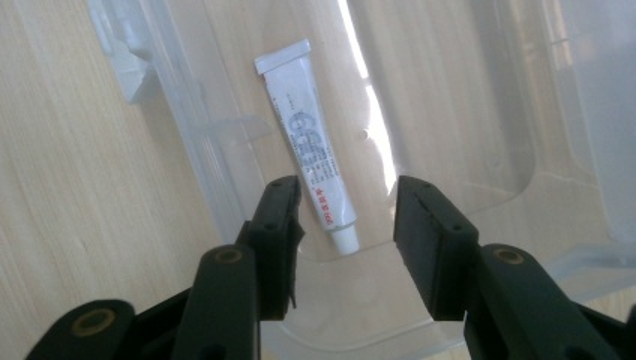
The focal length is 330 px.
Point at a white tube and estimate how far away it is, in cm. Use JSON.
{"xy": [284, 65], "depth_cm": 18.7}
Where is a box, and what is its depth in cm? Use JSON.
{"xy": [476, 90], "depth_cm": 21.0}
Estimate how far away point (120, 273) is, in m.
0.209
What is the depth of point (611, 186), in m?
0.224
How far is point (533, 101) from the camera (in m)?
0.213
